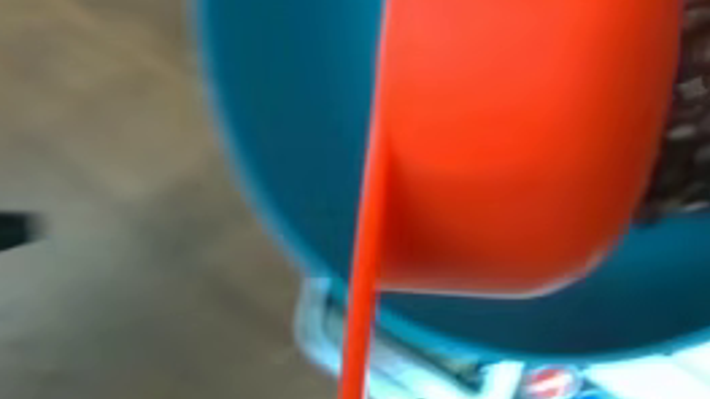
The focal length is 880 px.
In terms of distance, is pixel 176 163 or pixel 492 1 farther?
pixel 176 163

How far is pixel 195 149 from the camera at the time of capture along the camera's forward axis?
0.356 meters

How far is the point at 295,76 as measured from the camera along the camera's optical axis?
0.217 meters

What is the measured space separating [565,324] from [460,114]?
0.292 feet

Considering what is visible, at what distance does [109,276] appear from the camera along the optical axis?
389mm

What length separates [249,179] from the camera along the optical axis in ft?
0.647

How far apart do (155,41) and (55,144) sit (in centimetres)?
8.2

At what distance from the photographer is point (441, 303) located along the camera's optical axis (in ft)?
0.595

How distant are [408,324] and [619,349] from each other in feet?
0.137

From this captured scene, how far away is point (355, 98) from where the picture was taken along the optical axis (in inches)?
8.90

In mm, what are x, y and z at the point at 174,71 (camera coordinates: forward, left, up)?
(363, 75, 54)

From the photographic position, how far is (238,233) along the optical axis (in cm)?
34.2

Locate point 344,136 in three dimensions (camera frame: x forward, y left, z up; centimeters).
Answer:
(22.0, 0.3, 1.6)

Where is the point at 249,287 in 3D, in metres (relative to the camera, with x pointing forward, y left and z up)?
(0.338, 0.040, -0.033)

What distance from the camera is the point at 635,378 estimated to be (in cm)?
22.7

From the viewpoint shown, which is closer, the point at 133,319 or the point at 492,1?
the point at 492,1

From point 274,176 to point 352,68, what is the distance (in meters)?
0.043

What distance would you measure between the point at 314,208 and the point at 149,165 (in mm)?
191

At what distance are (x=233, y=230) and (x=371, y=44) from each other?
134 millimetres

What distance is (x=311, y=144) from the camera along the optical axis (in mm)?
212
